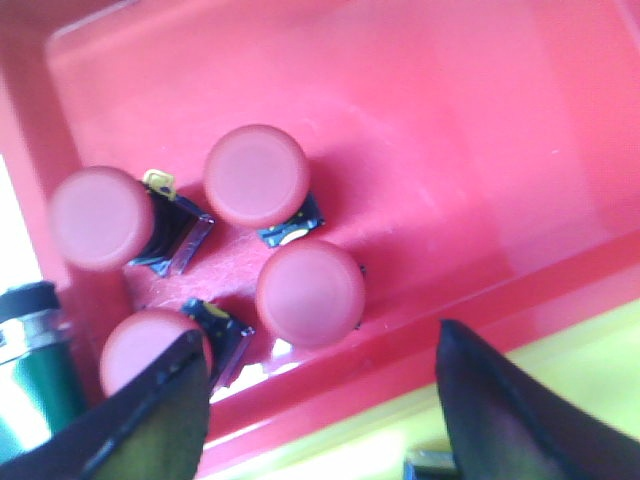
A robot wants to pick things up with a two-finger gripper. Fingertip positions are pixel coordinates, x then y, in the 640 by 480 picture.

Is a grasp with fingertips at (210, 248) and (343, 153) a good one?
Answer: Yes

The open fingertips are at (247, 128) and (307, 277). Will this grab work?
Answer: No

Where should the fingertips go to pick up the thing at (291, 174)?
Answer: [[213, 241], [323, 141]]

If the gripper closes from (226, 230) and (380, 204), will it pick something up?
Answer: No

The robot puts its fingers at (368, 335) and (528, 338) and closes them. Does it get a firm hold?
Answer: No

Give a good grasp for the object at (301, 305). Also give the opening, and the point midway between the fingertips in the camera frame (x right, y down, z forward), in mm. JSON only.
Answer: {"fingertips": [[240, 304], [391, 278]], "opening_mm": 62, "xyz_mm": [-1, 26, 199]}

